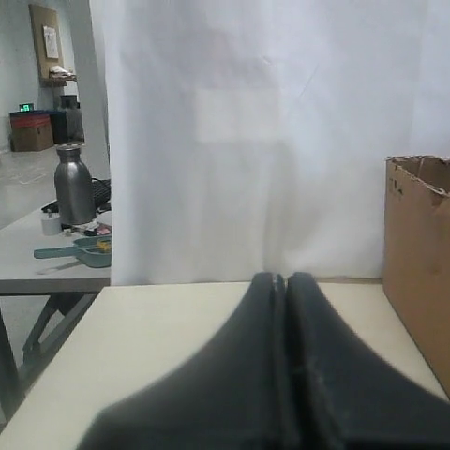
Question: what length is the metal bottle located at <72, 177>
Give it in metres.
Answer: About 0.189 metres.

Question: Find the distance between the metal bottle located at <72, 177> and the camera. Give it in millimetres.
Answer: About 1097 millimetres.

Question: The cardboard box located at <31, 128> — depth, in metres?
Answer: About 5.226 metres.

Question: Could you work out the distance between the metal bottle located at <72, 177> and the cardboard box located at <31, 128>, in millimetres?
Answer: About 4827 millimetres.

